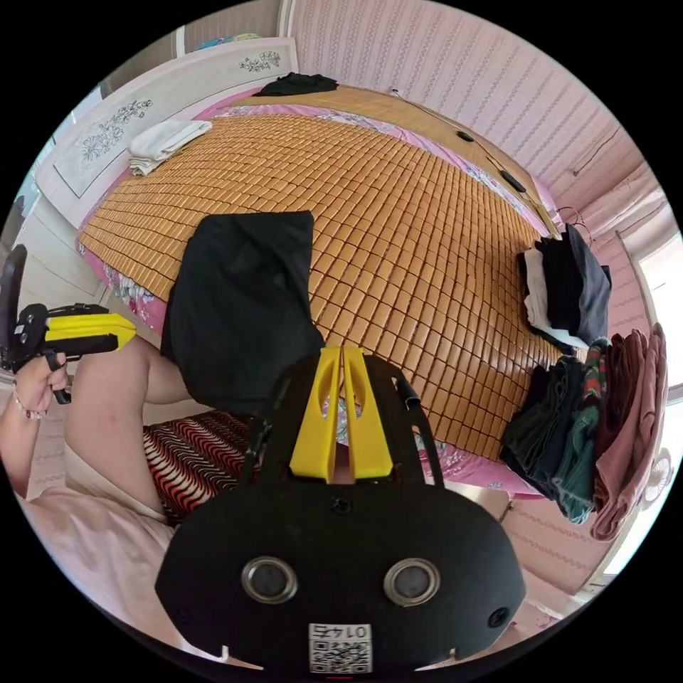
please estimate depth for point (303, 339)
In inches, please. 11.2 inches
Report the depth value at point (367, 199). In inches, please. 14.5 inches
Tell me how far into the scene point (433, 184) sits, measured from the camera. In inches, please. 16.1 inches
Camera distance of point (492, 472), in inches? 11.6 inches
